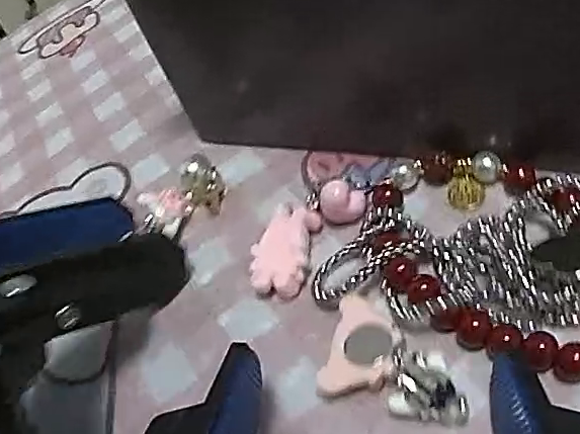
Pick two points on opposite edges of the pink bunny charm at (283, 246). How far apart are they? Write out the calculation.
Real size ~ 2.4 cm
Edge pixels: (269, 292), (296, 204)
Size in the image = sqrt((296 - 269)**2 + (292 - 204)**2) = 92 px
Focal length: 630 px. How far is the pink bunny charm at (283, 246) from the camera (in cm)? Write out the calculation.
Distance = focal length * real size / size in the image = 630 * 2.4 / 92 = 16.4 cm
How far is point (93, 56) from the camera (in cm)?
25.3
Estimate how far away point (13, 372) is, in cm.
9.6
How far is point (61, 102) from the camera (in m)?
0.23
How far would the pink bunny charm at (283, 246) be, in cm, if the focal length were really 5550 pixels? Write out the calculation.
Distance = focal length * real size / size in the image = 5550 * 2.4 / 92 = 144.8 cm
